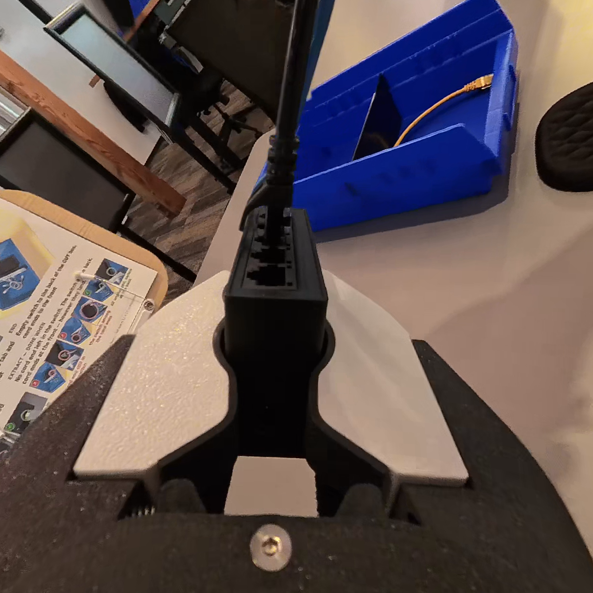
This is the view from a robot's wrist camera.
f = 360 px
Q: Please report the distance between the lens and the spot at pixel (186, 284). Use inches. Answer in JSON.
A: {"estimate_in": 93.7}
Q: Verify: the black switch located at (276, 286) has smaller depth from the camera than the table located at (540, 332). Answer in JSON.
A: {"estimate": true}
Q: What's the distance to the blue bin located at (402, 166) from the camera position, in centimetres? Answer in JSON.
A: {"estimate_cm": 37.5}
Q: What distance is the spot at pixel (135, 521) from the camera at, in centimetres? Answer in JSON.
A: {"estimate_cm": 5.0}
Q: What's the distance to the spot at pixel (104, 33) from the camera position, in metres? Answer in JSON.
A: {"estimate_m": 0.875}
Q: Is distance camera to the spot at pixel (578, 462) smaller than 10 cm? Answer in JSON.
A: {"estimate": false}
